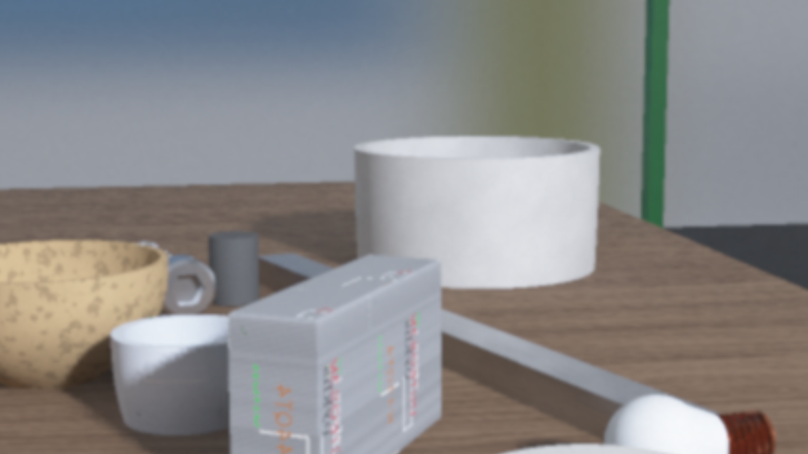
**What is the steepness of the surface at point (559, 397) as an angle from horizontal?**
90 degrees

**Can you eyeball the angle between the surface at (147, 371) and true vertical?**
2 degrees

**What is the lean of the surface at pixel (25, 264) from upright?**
6 degrees

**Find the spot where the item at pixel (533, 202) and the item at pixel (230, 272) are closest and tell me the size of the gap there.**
2.7 inches

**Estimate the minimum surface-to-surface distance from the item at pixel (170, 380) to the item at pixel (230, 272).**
5.3 inches

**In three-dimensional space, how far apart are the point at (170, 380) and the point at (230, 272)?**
7.0 inches

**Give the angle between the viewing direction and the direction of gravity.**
81 degrees

